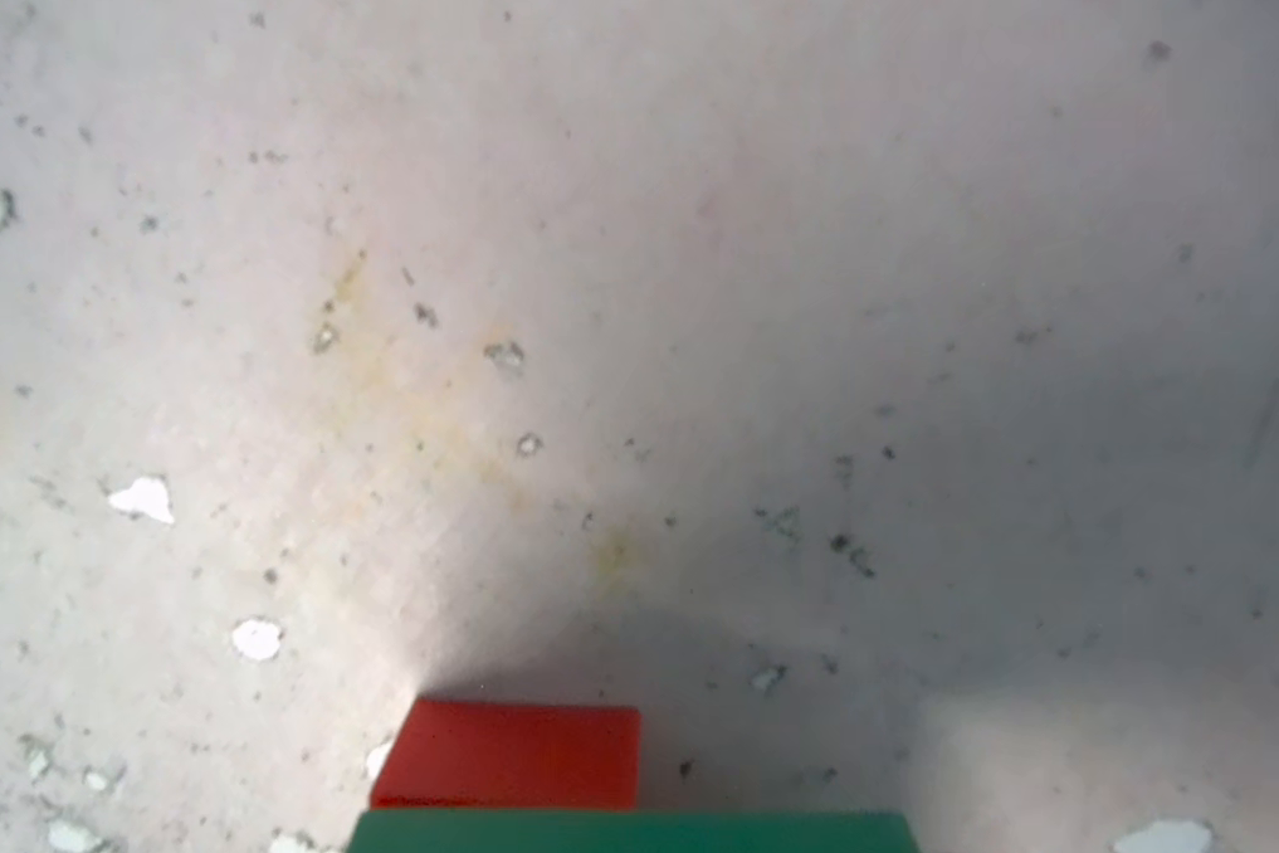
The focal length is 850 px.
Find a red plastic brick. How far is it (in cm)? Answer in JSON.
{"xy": [513, 755], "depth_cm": 10.1}
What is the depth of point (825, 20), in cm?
8.5
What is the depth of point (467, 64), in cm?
8.9
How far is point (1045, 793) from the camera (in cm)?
10.7
